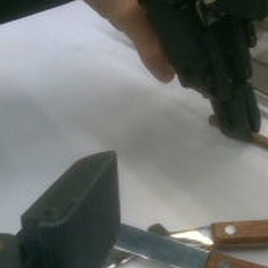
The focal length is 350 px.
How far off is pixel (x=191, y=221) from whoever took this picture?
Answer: 8.3 inches.
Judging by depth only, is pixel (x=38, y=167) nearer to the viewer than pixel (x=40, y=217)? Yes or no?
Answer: No.
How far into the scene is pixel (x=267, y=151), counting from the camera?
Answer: 9.5 inches.
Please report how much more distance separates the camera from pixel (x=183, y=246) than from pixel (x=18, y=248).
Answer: 4.6 inches.
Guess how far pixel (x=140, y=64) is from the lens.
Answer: 14.9 inches.
